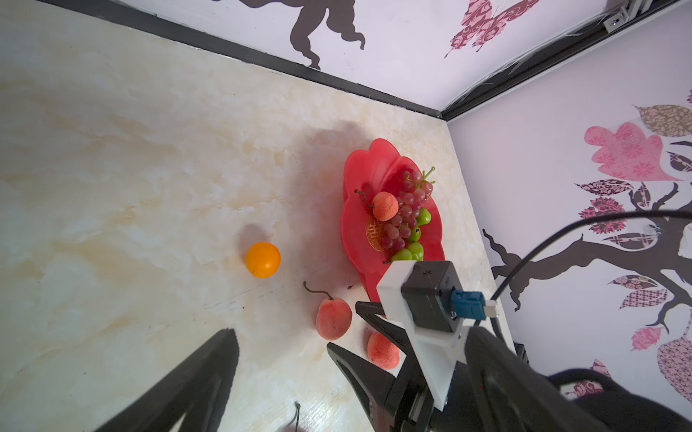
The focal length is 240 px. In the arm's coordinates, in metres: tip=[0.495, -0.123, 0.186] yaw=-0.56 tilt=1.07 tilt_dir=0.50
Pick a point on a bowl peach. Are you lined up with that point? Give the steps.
Bowl peach: at (385, 205)
Where the gripper would land, going straight down: (217, 329)
Error right in the image ≈ 0.205 m
Error up in the image ≈ 0.155 m
Image right, in the arm's axes = (cos(yaw), sin(yaw)) = (cos(-0.56), sin(-0.56)) = (0.847, -0.531)
Image up, in the arm's axes = (-sin(yaw), cos(yaw)) = (0.531, 0.847)
Move = error right × image right + error up × image up = 0.205 × (0.847, -0.531) + 0.155 × (0.531, 0.847) = (0.256, 0.022) m
Target = tip + move = (0.495, -0.123) + (0.256, 0.022) = (0.751, -0.101) m
Distance to move = √(0.256² + 0.022²) = 0.257 m
Lined up (within 0.02 m)? 0.257 ≥ 0.02, so no
